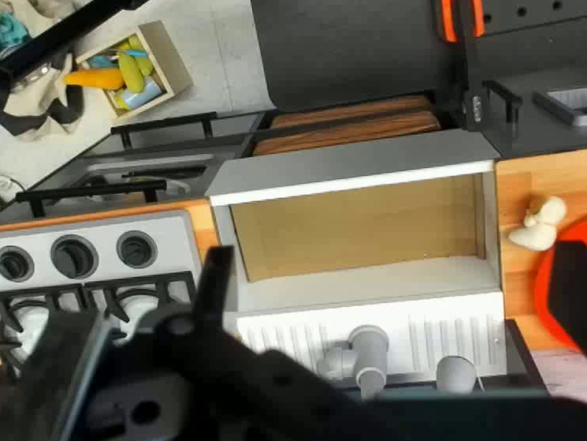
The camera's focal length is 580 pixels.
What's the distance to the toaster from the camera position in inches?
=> I can't tell, because I don't see any toaster.
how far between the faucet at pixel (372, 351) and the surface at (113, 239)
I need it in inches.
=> 13.3 inches.
